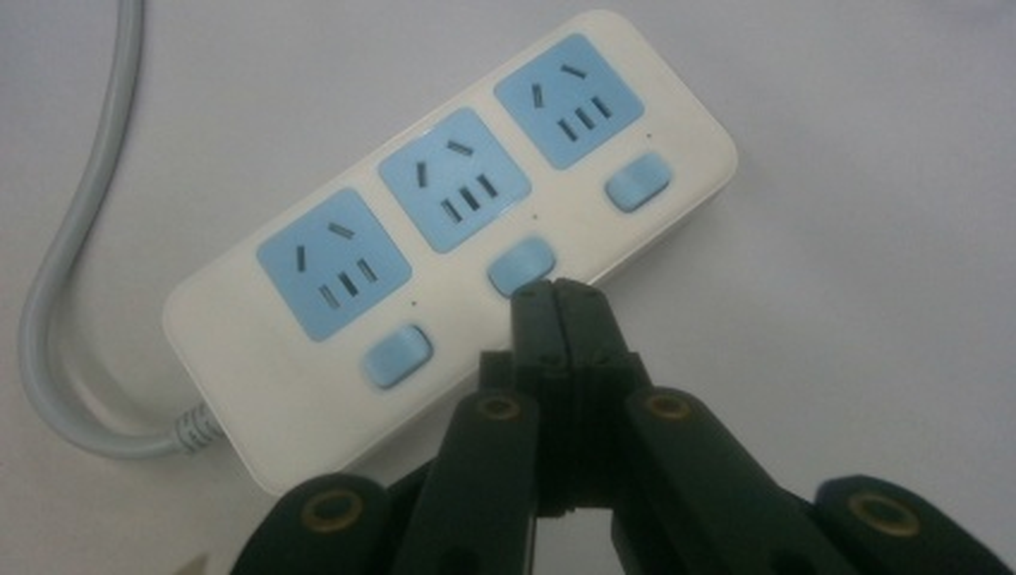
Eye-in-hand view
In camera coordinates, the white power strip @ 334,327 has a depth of 6 inches.
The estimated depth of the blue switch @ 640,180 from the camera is 6 inches.
